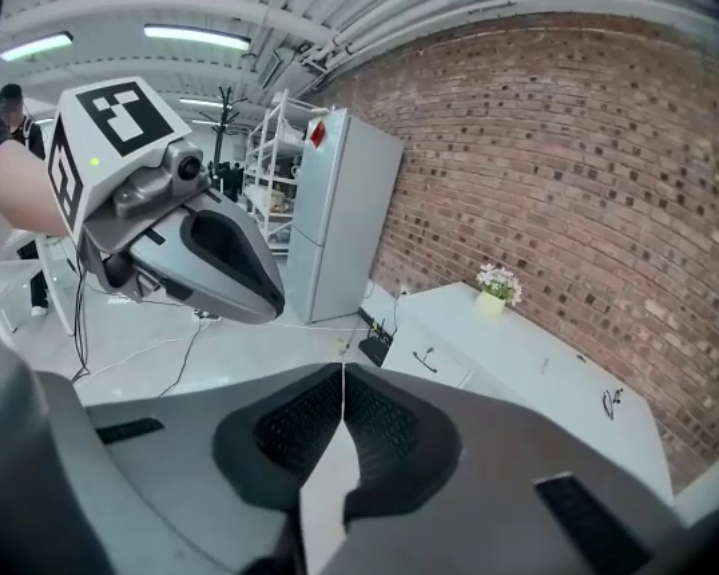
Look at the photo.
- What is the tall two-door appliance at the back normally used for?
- Keeping food and drinks cold
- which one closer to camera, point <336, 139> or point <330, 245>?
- It looks like point <336, 139> is nearer.
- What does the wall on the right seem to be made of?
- Reddish-brown brick
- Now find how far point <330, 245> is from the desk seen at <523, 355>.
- I'd say 48.4 inches.
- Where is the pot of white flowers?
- It is on the white counter, next to the wall.
